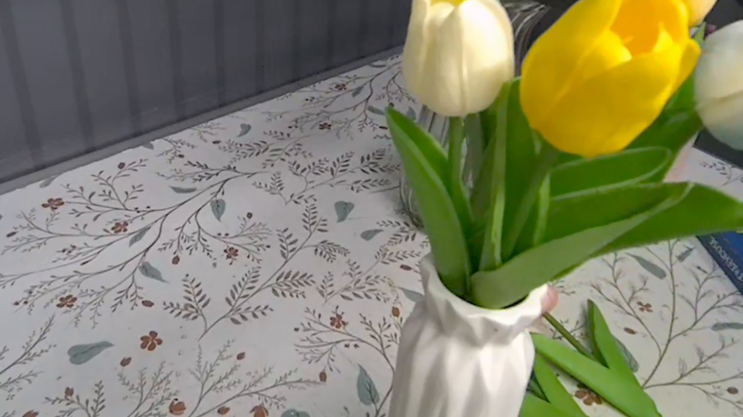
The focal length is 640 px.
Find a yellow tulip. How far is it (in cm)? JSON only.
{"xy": [611, 60], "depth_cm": 14.5}
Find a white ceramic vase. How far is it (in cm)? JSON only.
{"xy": [466, 346], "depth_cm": 26.8}
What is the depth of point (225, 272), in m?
0.527
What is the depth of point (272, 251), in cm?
54.7
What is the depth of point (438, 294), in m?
0.262
